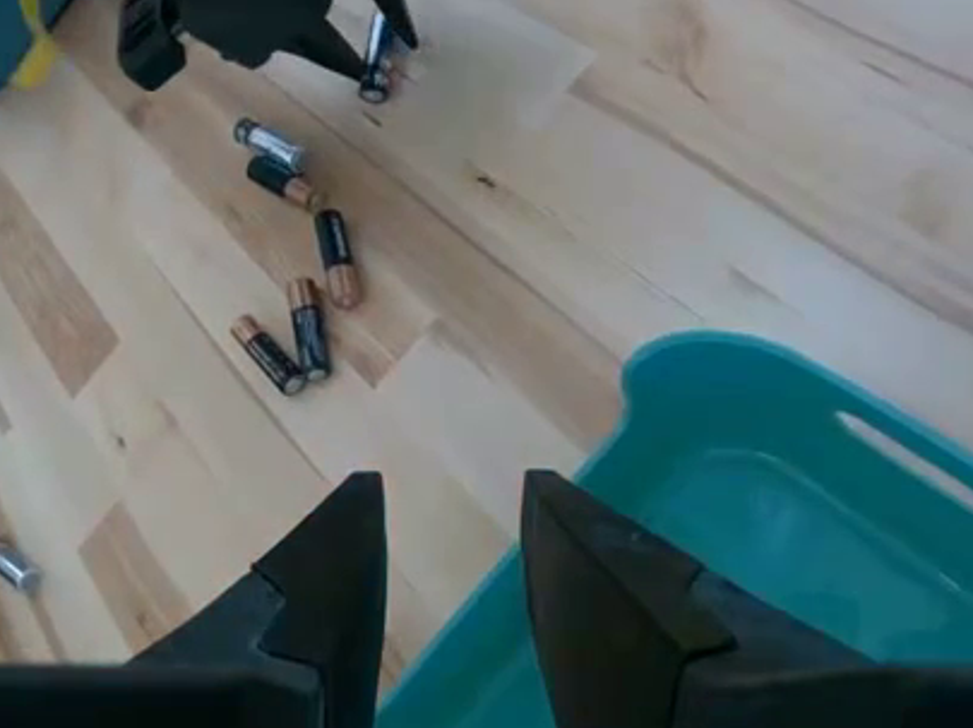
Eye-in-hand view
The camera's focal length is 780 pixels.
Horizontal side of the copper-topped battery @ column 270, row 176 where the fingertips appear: right
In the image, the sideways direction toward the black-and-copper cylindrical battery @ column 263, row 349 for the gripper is left.
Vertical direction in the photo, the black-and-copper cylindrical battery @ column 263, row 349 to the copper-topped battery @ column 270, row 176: up.
